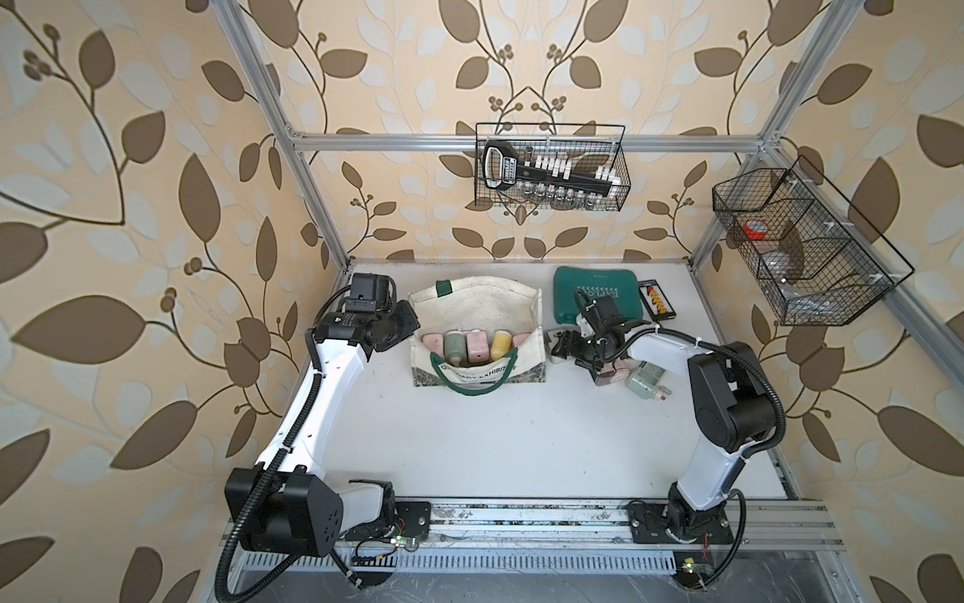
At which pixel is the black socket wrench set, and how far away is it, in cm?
(534, 178), 86.5 cm
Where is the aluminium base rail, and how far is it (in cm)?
(472, 522), 76.3 cm
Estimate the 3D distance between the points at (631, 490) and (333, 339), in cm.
69.3
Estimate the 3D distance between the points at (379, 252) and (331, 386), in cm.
83.0
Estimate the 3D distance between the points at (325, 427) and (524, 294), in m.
0.533
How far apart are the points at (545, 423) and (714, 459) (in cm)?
40.1
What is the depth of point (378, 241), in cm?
120.2
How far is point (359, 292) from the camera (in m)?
0.598
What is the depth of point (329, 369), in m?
0.494
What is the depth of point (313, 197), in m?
1.042
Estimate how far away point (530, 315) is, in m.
0.824
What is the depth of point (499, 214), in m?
1.115
